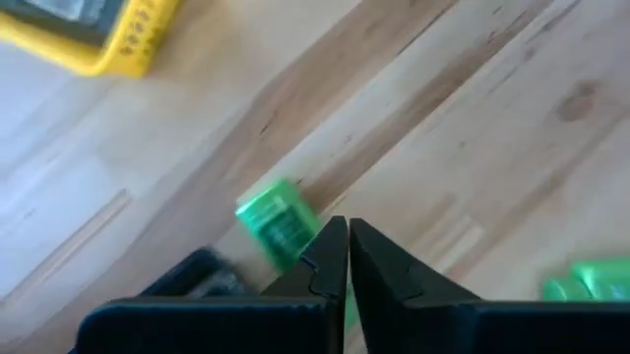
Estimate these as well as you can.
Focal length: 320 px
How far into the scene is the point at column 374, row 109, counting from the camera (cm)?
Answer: 21.4 cm.
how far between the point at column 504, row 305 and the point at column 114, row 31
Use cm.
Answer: 19.1 cm.
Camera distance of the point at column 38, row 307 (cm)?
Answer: 20.6 cm.
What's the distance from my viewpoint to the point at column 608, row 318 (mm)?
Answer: 34 mm.
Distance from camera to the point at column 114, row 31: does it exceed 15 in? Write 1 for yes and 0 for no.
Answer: 0
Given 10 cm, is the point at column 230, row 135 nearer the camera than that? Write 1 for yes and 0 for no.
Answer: 0
